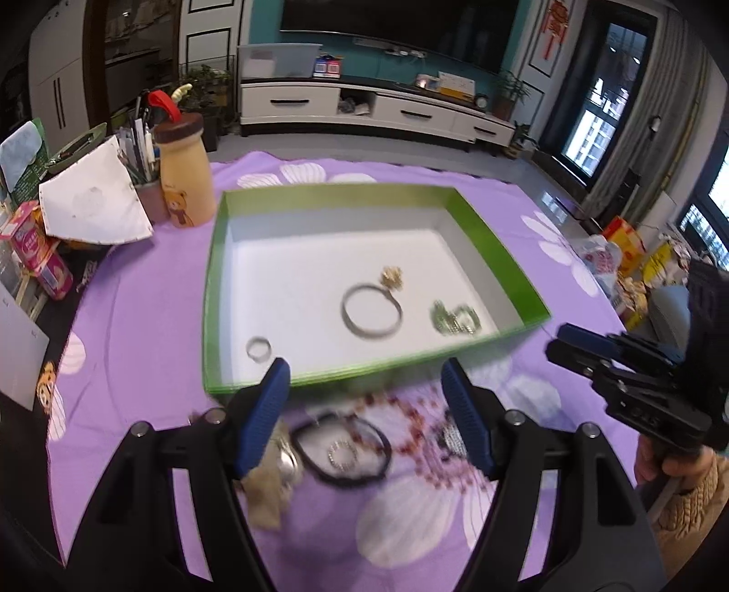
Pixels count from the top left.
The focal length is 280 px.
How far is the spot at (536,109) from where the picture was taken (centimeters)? 187 cm
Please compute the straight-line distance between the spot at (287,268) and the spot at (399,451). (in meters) 0.21 m
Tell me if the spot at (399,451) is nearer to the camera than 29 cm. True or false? True
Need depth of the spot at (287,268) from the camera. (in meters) 0.29 m
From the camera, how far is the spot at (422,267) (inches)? 13 in
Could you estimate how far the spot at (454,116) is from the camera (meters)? 1.66 m
